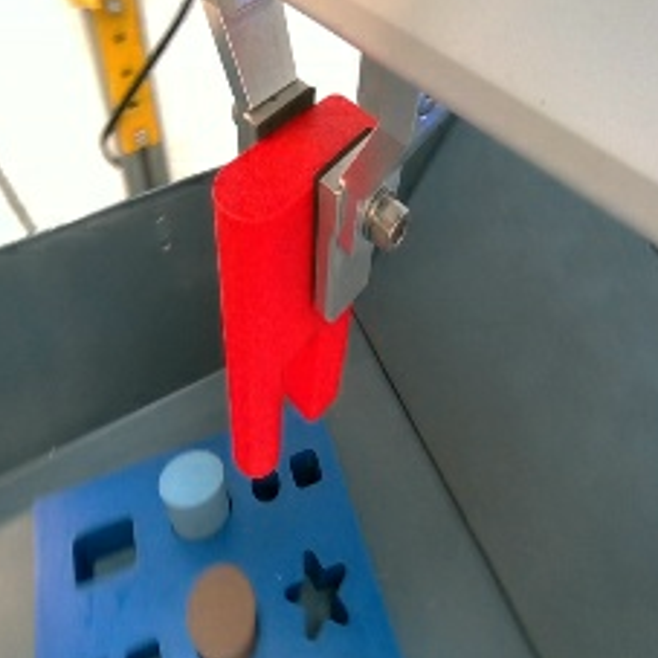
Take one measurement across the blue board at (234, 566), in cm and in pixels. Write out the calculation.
Real size: about 23.5 cm
Edges: (39, 566), (369, 566)
Size in pixels = 369 - 39 = 330 px
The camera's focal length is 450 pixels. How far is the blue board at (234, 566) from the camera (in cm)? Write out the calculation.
Depth = focal length * real size / size in pixels = 450 * 23.5 / 330 = 32.0 cm
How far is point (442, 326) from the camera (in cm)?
42.1
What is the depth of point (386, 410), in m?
0.44
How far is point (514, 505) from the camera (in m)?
0.37
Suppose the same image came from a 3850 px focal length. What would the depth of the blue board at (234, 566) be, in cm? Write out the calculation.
Depth = focal length * real size / size in pixels = 3850 * 23.5 / 330 = 274.2 cm
